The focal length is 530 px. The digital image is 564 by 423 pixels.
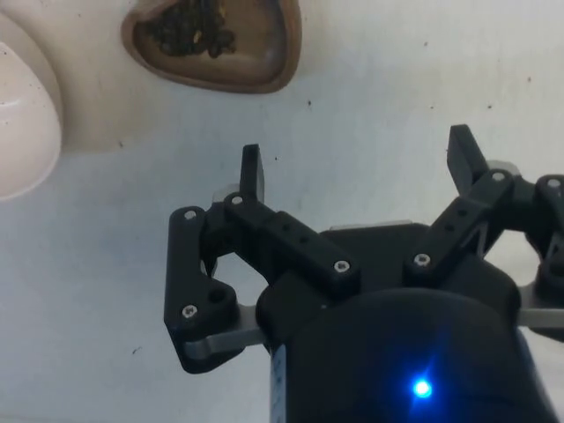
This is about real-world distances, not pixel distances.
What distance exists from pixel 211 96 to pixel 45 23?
0.099m

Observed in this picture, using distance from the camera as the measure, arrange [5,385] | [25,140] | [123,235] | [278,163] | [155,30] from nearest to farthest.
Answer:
1. [155,30]
2. [25,140]
3. [278,163]
4. [123,235]
5. [5,385]

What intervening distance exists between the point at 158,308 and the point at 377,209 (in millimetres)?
218

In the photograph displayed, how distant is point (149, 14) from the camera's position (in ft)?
0.904

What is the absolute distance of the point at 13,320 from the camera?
1.598 feet

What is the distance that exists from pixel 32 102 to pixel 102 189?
79mm

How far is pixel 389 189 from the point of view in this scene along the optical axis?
39.5cm

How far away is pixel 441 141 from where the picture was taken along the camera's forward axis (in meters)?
0.366

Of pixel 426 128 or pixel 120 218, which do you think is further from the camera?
pixel 120 218

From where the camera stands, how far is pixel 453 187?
0.396 m

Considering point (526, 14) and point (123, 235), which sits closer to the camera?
point (526, 14)

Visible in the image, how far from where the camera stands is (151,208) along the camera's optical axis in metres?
0.398

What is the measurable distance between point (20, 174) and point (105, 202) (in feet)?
0.265

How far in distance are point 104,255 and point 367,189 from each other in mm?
215

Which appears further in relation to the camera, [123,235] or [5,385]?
[5,385]

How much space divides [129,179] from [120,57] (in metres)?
0.093

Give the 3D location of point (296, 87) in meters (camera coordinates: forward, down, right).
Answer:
(0.332, -0.083, 0.008)

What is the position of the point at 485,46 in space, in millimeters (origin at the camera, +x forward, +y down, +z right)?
(318, -103, 118)

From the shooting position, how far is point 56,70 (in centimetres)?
31.8

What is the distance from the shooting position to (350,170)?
1.249 feet

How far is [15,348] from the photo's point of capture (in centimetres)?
51.8

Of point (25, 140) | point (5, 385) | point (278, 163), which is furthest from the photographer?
point (5, 385)

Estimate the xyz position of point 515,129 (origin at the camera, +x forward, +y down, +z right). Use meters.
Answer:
(0.362, -0.061, 0.156)
